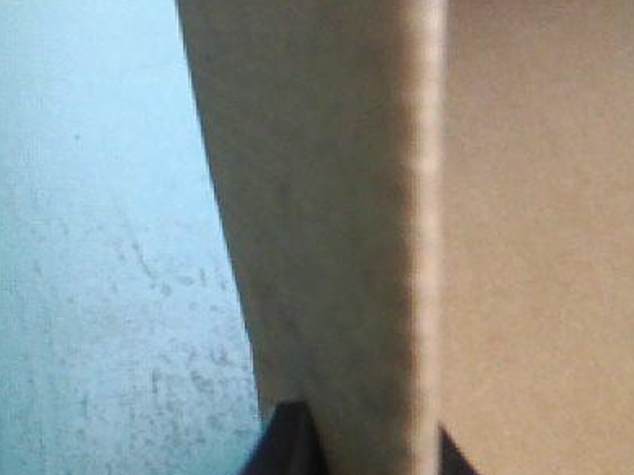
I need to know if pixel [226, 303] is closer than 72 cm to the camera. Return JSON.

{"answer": true}

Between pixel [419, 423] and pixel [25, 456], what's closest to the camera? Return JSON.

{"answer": "pixel [419, 423]"}

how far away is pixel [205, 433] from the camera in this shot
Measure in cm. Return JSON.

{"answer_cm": 37.3}

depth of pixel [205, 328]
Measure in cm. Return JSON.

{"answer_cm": 39.7}

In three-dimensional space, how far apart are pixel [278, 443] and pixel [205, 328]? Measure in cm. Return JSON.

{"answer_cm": 30.0}

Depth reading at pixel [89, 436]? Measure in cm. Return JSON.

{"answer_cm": 36.4}

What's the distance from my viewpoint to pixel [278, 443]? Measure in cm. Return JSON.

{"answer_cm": 10.2}

